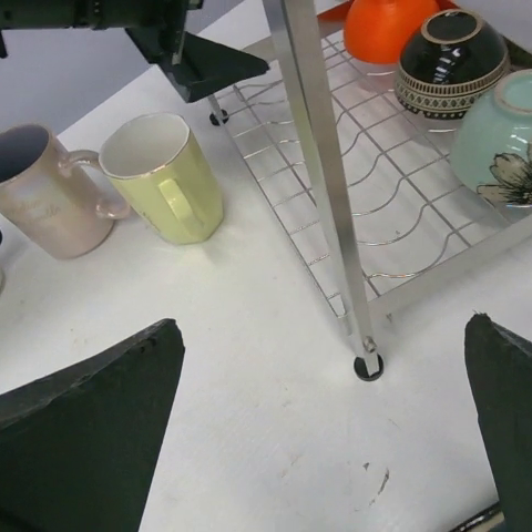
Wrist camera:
(1) Which direction, right or left as seen by the camera, moves the yellow-green mug located at (180, 211) horizontally farther from the tan mug located at (23, 176)?
Solution: right
(2) Sweeping your eyes left to right across the picture, which one do you see second, the yellow-green mug located at (180, 211) or the tan mug located at (23, 176)?
Solution: the yellow-green mug
(3) If x were measured rightward from the left edge, which of the rack located at (399, 229) and the image centre would have the higher x, the object or the centre?
Solution: the object
